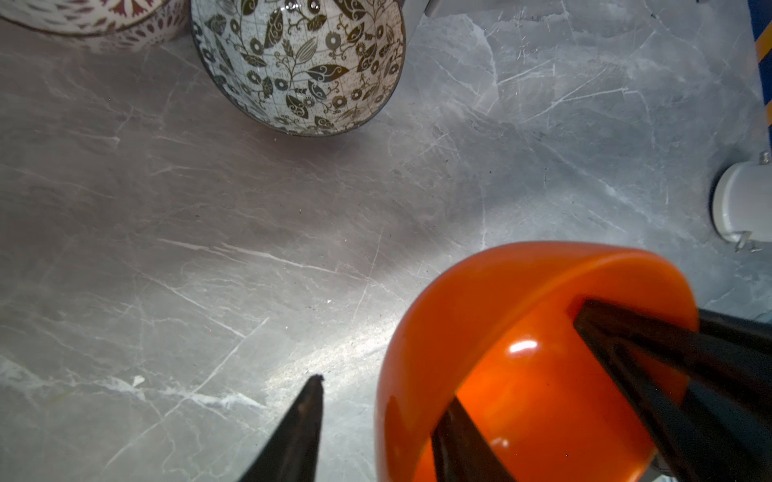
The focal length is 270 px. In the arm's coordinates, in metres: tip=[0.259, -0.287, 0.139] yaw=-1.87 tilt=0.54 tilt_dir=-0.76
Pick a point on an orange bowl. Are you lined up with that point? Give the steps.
Orange bowl: pixel (537, 368)
Spot straight below the gripper: (338, 307)
Gap right in the picture ≈ 0.094 m
Gap up in the picture ≈ -0.015 m
Picture right, in the arm's axes = (cos(yaw), sin(yaw)) = (cos(-1.87), sin(-1.87)) = (-0.295, -0.956)
Picture up, in the arm's axes = (-sin(yaw), cos(yaw)) = (0.956, -0.295)
Move = gap right * picture right + gap up * picture up = 0.094 * (-0.295, -0.956) + (-0.015) * (0.956, -0.295) = (-0.042, -0.085) m
Goal = tip + move = (0.259, -0.287) + (-0.042, -0.085) = (0.217, -0.372) m
Length of the move = sqrt((-0.042)^2 + (-0.085)^2) = 0.095 m
Lined up (within 0.02 m)? 0.095 >= 0.02, so no
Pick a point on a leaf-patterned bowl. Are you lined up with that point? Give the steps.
Leaf-patterned bowl: pixel (304, 61)
Spot straight below the gripper: (338, 307)
Gap right in the picture ≈ -0.025 m
Gap up in the picture ≈ 0.171 m
Picture right, in the arm's axes = (cos(yaw), sin(yaw)) = (cos(-1.87), sin(-1.87)) = (-0.295, -0.956)
Picture up, in the arm's axes = (-sin(yaw), cos(yaw)) = (0.956, -0.295)
Move = gap right * picture right + gap up * picture up = -0.025 * (-0.295, -0.956) + 0.171 * (0.956, -0.295) = (0.171, -0.027) m
Goal = tip + move = (0.259, -0.287) + (0.171, -0.027) = (0.430, -0.314) m
Length of the move = sqrt(0.171^2 + (-0.027)^2) = 0.173 m
Lined up (within 0.02 m)? 0.173 >= 0.02, so no
